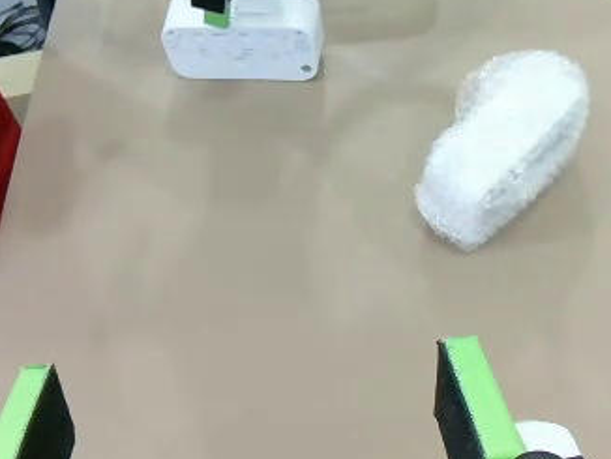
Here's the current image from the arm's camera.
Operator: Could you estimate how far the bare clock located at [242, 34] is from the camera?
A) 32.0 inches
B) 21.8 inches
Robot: B
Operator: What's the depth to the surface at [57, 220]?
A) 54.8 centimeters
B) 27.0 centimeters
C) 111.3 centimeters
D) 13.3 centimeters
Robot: A
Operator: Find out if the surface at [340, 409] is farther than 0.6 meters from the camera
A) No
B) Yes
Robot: A
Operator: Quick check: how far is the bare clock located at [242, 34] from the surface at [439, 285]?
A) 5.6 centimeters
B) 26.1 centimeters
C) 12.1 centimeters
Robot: B
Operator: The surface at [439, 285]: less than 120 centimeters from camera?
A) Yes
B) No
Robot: A
